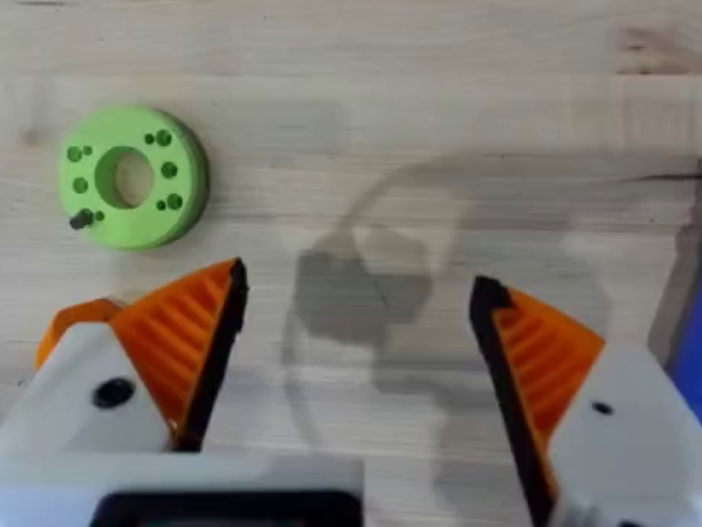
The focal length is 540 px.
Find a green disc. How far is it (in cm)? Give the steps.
Pixel: (130, 129)
Endpoints: (59, 177), (206, 177)
Size in pixels = 206 − 59 = 147 px
Physical size ≈ 9.0 cm
Depth = focal length × physical size / size in pixels = 540 × 9.0 / 147 = 33.1 cm
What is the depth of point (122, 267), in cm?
34.7
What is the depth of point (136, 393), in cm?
14.8
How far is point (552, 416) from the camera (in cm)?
15.9
